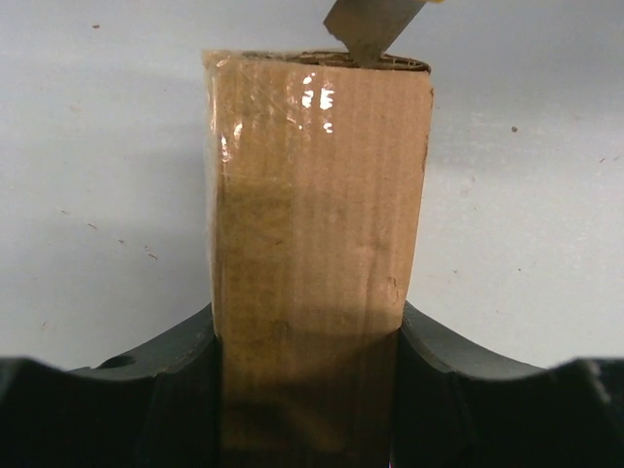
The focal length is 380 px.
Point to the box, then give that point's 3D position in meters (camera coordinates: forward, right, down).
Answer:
[318, 195], at (0.088, 0.001, -0.010)

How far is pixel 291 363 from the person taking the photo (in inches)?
3.72

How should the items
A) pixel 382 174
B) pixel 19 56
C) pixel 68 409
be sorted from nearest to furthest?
pixel 68 409 < pixel 382 174 < pixel 19 56

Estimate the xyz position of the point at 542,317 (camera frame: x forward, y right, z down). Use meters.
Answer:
(0.198, 0.119, 0.042)

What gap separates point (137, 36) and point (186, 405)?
0.542 ft

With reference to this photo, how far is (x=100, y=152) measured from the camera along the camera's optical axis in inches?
6.93

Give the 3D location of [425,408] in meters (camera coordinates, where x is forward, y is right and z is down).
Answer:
(0.082, 0.024, 0.037)

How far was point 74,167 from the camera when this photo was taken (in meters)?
0.176

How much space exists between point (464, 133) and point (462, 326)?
97 mm

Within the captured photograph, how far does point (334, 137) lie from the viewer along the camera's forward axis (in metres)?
0.086

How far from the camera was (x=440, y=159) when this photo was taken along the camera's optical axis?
0.604 feet

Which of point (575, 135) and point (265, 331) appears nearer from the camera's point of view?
point (265, 331)

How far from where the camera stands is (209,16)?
0.170 metres

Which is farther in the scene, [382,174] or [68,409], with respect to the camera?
[382,174]

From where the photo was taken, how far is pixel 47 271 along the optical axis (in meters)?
0.182

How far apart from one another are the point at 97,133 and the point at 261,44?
86mm

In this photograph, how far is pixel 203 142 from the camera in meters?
0.177

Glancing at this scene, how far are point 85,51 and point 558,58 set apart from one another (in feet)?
0.722
